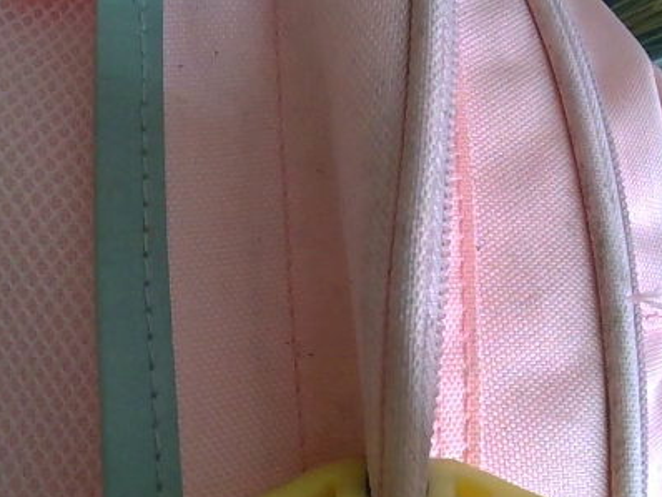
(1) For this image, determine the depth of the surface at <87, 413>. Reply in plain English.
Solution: 8.8 cm, roughly.
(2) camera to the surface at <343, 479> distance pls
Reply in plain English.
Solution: Around 8.4 cm.
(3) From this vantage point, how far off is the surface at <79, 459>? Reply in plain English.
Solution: Roughly 8.7 cm.
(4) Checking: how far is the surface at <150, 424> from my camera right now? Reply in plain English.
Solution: 8.6 cm.
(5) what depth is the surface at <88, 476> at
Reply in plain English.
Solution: Estimated at 8.6 cm.
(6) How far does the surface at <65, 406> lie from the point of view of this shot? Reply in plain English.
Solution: I'd say 8.8 cm.
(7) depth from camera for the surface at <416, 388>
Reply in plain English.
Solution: Depth: 6.9 cm.
